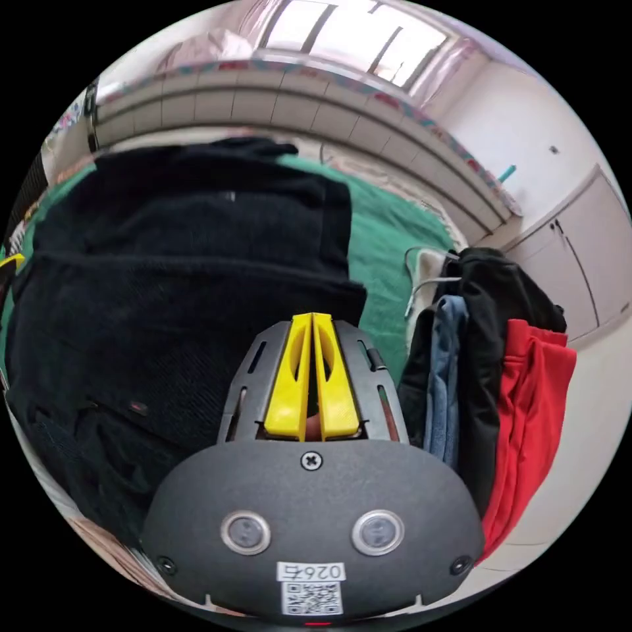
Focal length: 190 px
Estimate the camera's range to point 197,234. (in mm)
Estimated at 232 mm.
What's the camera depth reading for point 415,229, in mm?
471 mm from the camera.
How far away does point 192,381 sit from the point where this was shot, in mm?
Close to 164 mm.
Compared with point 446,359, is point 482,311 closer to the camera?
yes
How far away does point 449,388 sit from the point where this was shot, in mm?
Estimated at 215 mm.
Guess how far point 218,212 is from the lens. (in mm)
253 mm from the camera.
